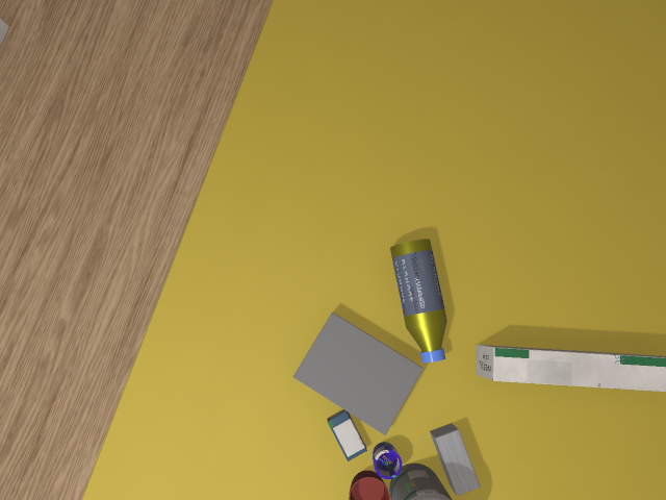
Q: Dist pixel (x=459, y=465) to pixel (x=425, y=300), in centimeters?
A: 20
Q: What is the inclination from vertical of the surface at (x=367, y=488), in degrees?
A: 90
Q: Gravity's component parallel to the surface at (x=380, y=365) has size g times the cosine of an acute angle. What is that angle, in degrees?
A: 90
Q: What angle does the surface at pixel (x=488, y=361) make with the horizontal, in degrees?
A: 90
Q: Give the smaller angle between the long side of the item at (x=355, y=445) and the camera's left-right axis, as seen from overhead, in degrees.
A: 62
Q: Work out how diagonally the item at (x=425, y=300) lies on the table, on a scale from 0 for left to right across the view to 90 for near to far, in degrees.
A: 80
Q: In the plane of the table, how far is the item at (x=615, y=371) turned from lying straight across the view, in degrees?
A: 3
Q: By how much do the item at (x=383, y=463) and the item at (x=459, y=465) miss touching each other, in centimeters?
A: 5
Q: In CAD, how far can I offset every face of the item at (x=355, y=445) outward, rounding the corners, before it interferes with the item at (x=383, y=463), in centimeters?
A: 1
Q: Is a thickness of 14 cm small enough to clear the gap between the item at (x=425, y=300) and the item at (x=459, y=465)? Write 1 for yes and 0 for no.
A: 0
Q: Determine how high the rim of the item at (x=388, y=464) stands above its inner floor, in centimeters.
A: 4
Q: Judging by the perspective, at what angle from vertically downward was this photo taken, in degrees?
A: 8
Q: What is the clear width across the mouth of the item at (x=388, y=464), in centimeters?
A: 3
